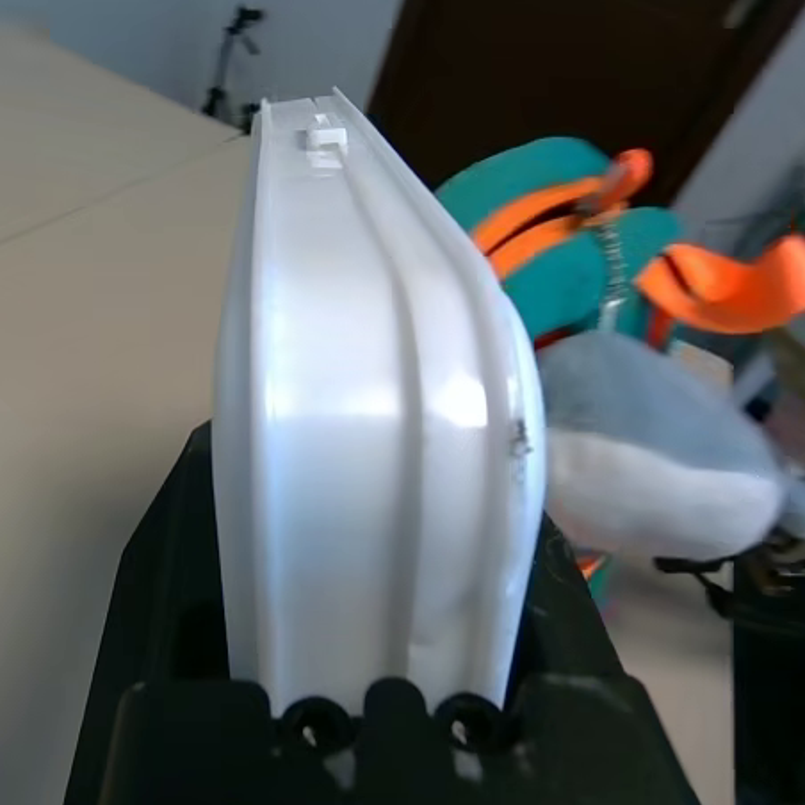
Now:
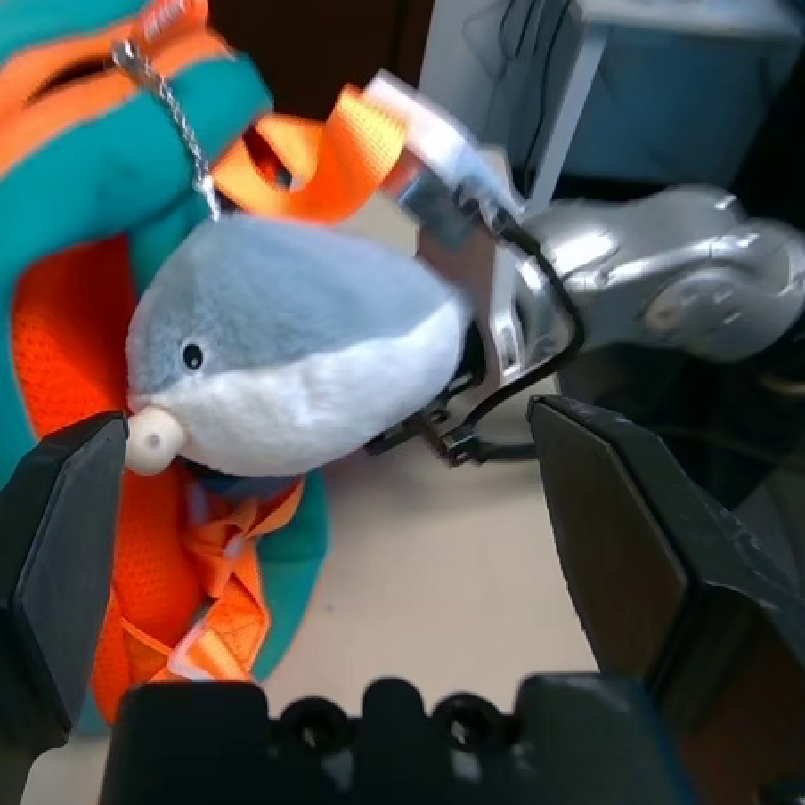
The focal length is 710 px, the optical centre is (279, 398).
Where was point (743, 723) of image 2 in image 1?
on the gripper
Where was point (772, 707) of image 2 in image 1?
on the gripper
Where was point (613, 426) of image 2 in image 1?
on the gripper
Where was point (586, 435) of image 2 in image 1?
on the gripper
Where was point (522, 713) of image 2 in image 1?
on the gripper
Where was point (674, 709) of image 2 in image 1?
on the gripper
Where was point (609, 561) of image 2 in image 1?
on the gripper
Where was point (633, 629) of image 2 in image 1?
on the gripper
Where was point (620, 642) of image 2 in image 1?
on the gripper
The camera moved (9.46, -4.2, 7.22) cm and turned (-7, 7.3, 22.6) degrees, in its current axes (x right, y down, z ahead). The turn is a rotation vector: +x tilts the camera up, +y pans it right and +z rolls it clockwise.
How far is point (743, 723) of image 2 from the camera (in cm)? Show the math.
Same point in image 1: it moves with the camera, so can't triangulate
Depth ≈ 7.4 cm
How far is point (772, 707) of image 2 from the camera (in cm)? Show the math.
Same point in image 1: it moves with the camera, so can't triangulate
Depth ≈ 7.0 cm
